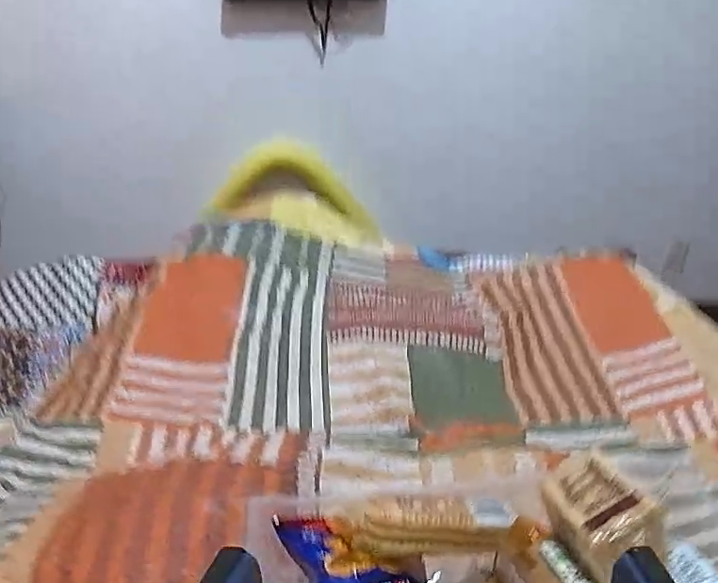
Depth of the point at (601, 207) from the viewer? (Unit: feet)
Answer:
That's 5.6 ft.
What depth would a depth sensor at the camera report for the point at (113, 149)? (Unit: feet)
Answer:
It's roughly 4.9 ft from the lens.
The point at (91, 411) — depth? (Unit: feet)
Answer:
1.7 ft from the camera.
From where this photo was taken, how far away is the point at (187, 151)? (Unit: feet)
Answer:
The camera is 5.0 ft from the point at (187, 151).
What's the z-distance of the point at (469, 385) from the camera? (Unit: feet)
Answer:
About 1.9 ft from the camera.
